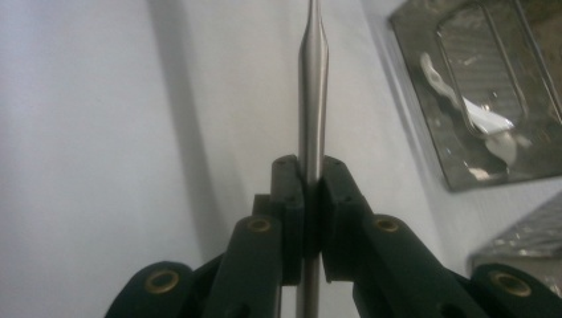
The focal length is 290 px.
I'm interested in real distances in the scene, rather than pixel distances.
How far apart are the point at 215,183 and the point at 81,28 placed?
3.33 inches

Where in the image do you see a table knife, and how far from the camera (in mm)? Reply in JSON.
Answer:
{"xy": [314, 73], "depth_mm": 82}

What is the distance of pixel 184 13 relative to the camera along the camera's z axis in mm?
143

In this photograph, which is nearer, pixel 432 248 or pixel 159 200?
pixel 159 200

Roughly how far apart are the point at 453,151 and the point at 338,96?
3.69 inches

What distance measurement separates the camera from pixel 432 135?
0.694ft

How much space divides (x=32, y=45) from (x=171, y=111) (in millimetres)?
54

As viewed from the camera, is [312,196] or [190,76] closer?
[312,196]

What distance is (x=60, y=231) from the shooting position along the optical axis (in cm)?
9.8

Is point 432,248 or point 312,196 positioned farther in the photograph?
point 432,248

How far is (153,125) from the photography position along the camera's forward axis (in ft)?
0.40

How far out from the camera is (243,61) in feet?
0.50

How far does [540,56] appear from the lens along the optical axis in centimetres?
15.5

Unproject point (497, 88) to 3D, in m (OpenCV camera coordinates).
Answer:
(0.131, -0.043, 0.173)

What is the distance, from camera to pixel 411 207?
0.19 m

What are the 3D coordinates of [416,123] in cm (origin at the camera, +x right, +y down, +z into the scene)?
(10.2, -2.6, 21.5)

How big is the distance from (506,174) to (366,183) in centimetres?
8.8

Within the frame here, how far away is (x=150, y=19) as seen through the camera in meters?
0.13
